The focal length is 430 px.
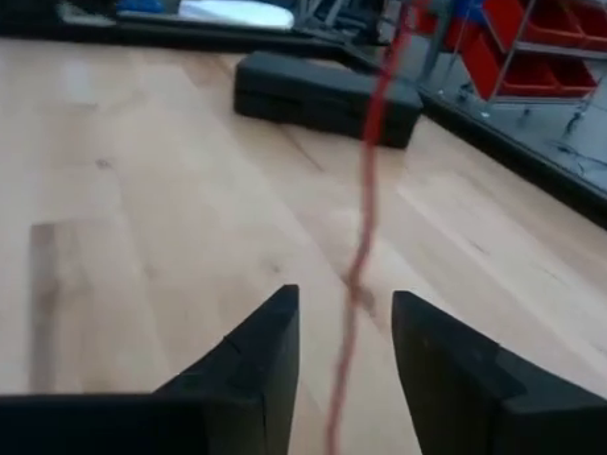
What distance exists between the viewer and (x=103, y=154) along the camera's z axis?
269 millimetres

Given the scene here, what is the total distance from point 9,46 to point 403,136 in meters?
0.374

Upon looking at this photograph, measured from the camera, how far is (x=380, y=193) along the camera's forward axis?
0.295 meters

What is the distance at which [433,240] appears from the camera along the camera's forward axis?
0.257 meters

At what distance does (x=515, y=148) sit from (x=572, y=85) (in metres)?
3.333

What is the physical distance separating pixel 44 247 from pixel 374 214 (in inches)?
7.04

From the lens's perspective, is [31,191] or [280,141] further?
[280,141]

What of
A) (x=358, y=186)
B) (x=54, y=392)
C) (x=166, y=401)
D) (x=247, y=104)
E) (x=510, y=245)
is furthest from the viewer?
(x=247, y=104)

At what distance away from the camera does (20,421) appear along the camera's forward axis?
35 mm

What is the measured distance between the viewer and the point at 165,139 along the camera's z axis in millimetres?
304

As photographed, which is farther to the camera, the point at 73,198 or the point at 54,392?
the point at 73,198

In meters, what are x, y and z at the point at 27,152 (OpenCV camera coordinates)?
(-0.165, -0.045, 0.256)

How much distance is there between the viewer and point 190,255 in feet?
0.675

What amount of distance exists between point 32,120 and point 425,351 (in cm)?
30.9

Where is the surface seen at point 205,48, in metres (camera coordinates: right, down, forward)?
(-0.116, -0.212, 0.507)

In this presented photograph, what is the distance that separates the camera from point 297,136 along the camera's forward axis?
1.143 feet

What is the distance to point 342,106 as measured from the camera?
35.1 cm
